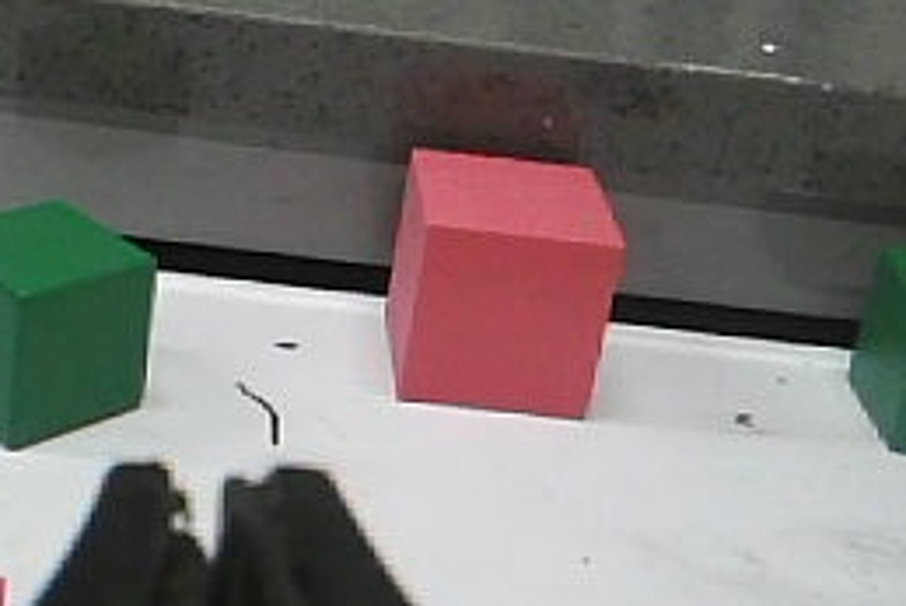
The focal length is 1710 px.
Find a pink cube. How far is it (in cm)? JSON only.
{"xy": [508, 243], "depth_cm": 50.4}
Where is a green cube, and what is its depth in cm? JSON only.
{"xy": [36, 295], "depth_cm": 46.0}
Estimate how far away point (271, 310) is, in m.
0.570
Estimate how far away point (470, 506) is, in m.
0.478
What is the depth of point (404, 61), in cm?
55.9
